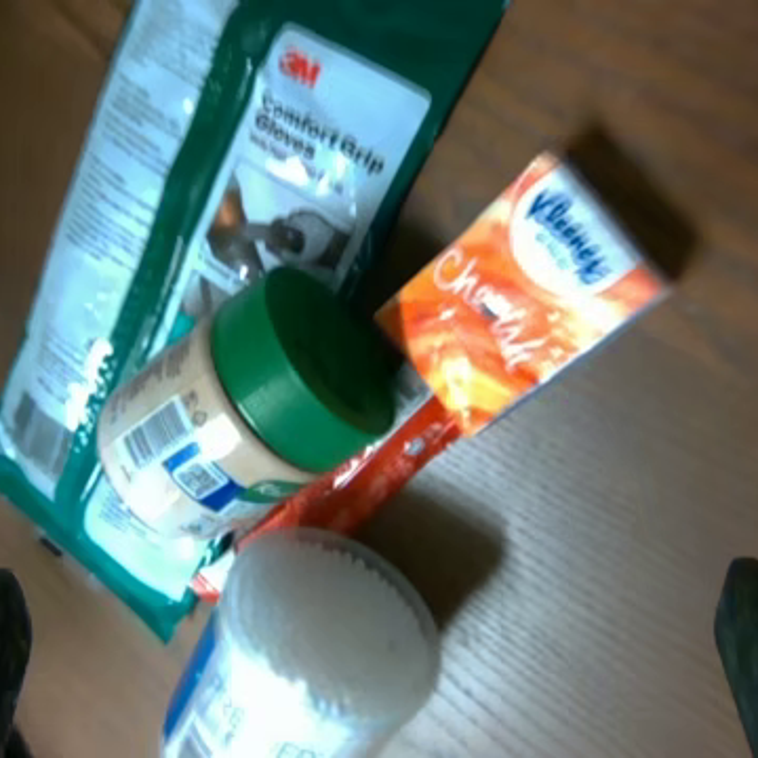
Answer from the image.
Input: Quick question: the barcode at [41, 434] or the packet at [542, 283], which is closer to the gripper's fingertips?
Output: the packet
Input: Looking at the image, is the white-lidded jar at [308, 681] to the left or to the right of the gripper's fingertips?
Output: left
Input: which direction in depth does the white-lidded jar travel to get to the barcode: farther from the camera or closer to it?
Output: farther
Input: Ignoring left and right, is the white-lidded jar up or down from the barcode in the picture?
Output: down
